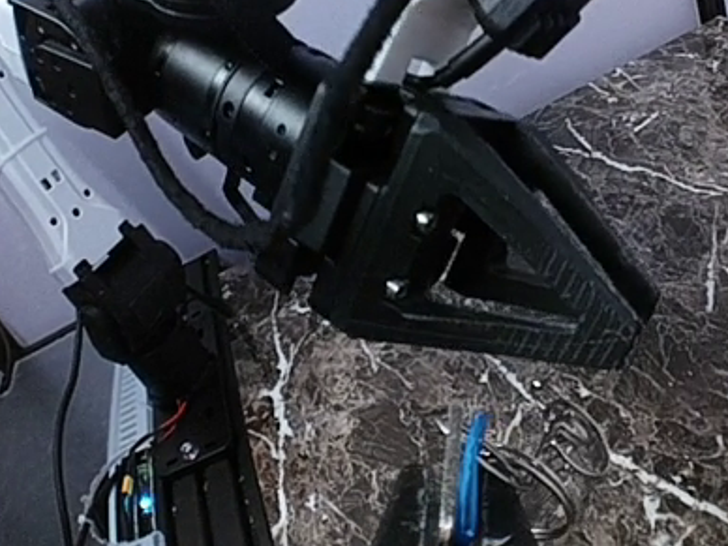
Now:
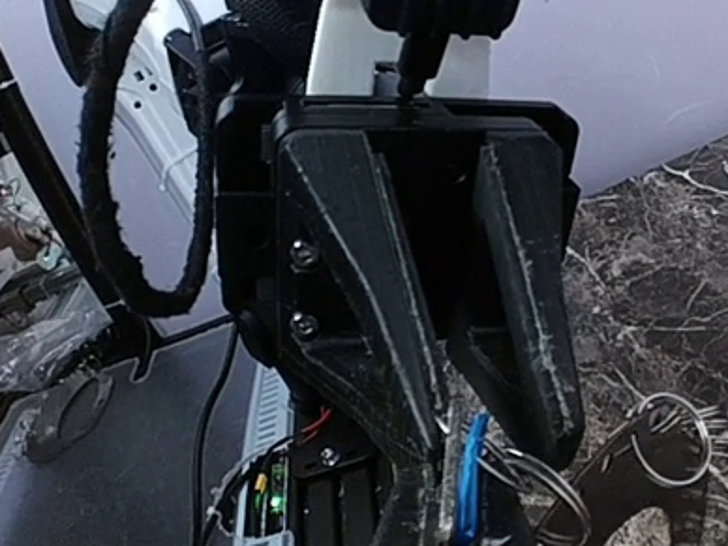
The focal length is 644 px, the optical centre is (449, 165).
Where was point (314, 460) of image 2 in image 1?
[175, 456]
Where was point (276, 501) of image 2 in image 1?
[146, 503]
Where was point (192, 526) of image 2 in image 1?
[62, 538]
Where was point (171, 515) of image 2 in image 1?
[46, 528]
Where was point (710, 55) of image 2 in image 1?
hidden
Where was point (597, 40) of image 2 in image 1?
hidden
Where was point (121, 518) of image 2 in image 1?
out of view
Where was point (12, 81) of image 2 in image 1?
out of view
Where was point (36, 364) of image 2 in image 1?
out of view
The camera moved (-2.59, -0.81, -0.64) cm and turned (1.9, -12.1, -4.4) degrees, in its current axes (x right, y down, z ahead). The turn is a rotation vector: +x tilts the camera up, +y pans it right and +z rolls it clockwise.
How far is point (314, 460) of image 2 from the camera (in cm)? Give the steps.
In image 1: (175, 456)
Lens distortion: too large to triangulate
Estimated depth ≈ 45.4 cm
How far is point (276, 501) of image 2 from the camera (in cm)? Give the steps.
In image 1: (146, 503)
Lens distortion: too large to triangulate
Estimated depth ≈ 43.0 cm
